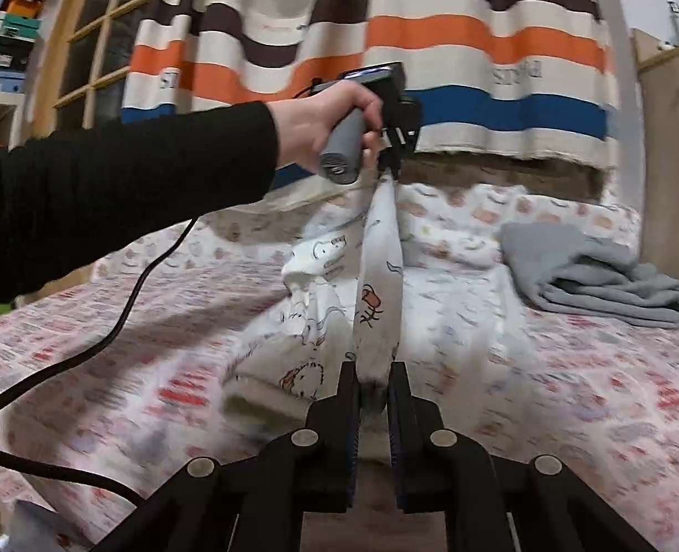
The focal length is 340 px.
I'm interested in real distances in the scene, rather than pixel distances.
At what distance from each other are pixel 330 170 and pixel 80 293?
0.432m

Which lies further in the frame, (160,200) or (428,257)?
(428,257)

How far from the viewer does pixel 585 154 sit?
0.436m

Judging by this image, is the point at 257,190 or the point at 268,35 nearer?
the point at 257,190

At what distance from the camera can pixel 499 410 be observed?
0.171 meters

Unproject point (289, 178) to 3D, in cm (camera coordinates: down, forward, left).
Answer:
(-15.9, 53.7, 8.4)

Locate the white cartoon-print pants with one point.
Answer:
(377, 309)

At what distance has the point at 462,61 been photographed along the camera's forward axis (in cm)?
43.3

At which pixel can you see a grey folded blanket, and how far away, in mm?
(604, 275), 327 mm

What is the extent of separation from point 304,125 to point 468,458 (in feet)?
0.685

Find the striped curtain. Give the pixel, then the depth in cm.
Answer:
[427,37], 43.8 cm

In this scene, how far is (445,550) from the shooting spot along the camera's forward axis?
0.092 meters

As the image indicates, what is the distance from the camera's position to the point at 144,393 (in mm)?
187

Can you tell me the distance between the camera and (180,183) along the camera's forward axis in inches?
7.01

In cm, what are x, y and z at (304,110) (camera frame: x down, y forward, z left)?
(-11.1, 21.0, 2.5)

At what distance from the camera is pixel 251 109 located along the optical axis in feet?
0.634

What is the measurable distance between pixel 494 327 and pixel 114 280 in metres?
0.569

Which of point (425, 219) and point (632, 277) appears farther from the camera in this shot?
point (425, 219)

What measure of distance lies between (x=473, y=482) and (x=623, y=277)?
432 millimetres

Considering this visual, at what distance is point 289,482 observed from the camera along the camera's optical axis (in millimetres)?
61
